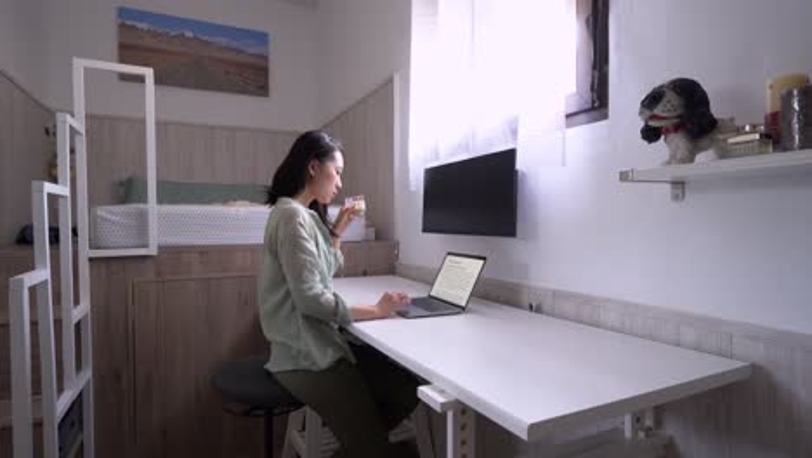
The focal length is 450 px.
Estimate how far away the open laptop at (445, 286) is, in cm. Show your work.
Edges: (398, 313), (486, 258)
Real size ≈ 36.0 cm
Size in the image = sqrt((486 - 398)^2 + (313 - 258)^2) = 104 px
Distance = focal length * real size / size in the image = 450 * 36.0 / 104 = 155.8 cm
